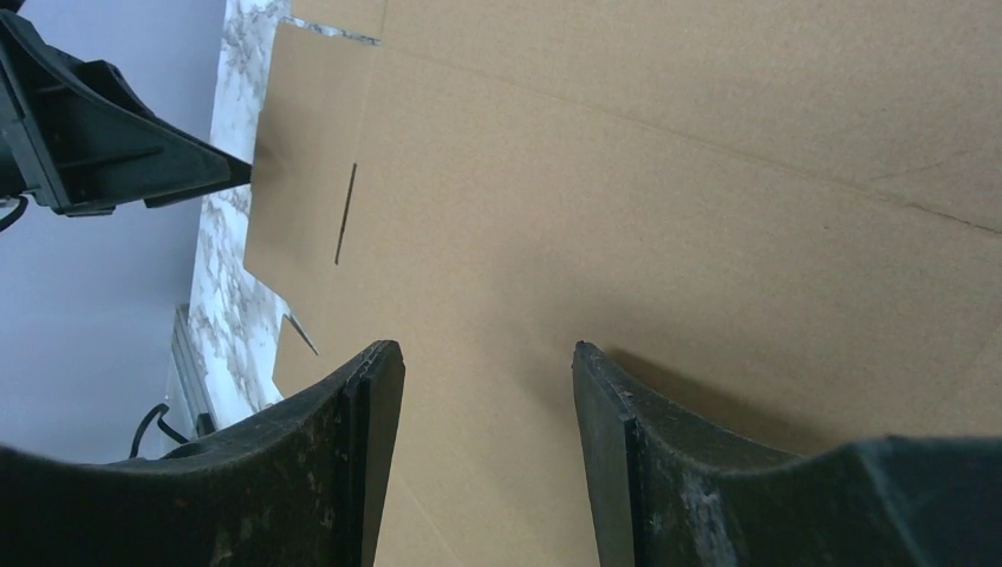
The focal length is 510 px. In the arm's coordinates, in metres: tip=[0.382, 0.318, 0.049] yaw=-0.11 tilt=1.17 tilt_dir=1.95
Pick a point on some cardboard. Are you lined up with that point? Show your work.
Cardboard: at (642, 182)
Going straight down, the gripper lands at: (559, 348)
Gap right in the image ≈ 0.035 m
Gap up in the image ≈ 0.048 m
Image right, in the arm's axes = (cos(yaw), sin(yaw)) = (cos(-0.11), sin(-0.11)) = (0.994, -0.110)
Image up, in the arm's axes = (-sin(yaw), cos(yaw)) = (0.110, 0.994)
Move = gap right × image right + gap up × image up = 0.035 × (0.994, -0.110) + 0.048 × (0.110, 0.994) = (0.040, 0.044) m
Target = tip + move = (0.382, 0.318) + (0.040, 0.044) = (0.422, 0.362) m
Length of the move = √(0.040² + 0.044²) = 0.059 m
Lined up (within 0.02 m)? 0.059 ≥ 0.02, so no
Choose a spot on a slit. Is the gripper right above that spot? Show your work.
Slit: at (339, 253)
Going straight down, the gripper lands at: (559, 348)
Gap right in the image ≈ -0.167 m
Gap up in the image ≈ 0.051 m
Image right, in the arm's axes = (cos(yaw), sin(yaw)) = (cos(-0.11), sin(-0.11)) = (0.994, -0.110)
Image up, in the arm's axes = (-sin(yaw), cos(yaw)) = (0.110, 0.994)
Move = gap right × image right + gap up × image up = -0.167 × (0.994, -0.110) + 0.051 × (0.110, 0.994) = (-0.160, 0.069) m
Target = tip + move = (0.382, 0.318) + (-0.160, 0.069) = (0.222, 0.387) m
Length of the move = √((-0.160)² + 0.069²) = 0.174 m
Lined up (within 0.02 m)? 0.174 ≥ 0.02, so no
